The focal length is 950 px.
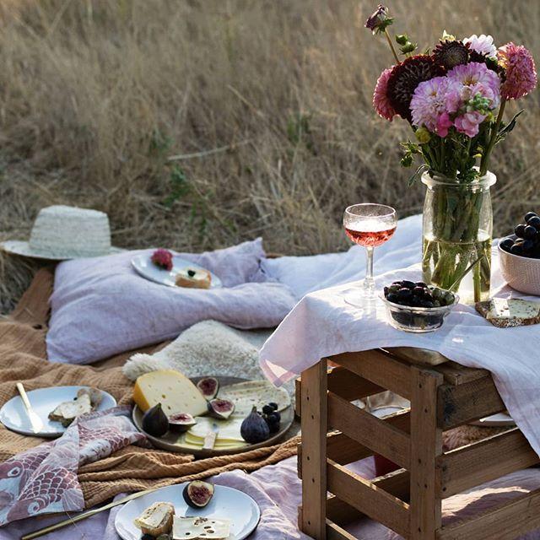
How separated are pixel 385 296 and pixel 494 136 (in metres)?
0.49

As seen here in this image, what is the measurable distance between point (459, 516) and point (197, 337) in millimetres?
1644

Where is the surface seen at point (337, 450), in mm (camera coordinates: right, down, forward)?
(193, 518, 2723)

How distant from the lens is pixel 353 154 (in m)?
6.01

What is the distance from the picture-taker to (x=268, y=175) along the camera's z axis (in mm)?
6062

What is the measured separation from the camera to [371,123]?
5.98 m

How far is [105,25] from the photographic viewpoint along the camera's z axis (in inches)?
312

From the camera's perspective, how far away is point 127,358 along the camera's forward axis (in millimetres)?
4156

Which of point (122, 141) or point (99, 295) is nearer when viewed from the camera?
point (99, 295)

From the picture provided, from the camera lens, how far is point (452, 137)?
2.31m

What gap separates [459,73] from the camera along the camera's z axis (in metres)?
2.26

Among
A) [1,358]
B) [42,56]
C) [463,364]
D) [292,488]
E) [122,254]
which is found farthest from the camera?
[42,56]

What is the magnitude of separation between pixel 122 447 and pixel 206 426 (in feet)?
1.07

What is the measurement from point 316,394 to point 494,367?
0.53m

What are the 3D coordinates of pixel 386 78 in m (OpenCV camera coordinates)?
(0.29, -0.48, 2.37)

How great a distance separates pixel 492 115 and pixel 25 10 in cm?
650

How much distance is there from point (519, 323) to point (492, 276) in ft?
1.25

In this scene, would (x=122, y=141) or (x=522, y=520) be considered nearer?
(x=522, y=520)

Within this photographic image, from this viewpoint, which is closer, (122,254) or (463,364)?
(463,364)

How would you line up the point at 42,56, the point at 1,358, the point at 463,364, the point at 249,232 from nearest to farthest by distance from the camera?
the point at 463,364
the point at 1,358
the point at 249,232
the point at 42,56

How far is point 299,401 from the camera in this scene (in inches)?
109

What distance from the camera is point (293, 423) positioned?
3.57 m

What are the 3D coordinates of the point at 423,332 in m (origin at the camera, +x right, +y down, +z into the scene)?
(0.37, 0.15, 2.28)
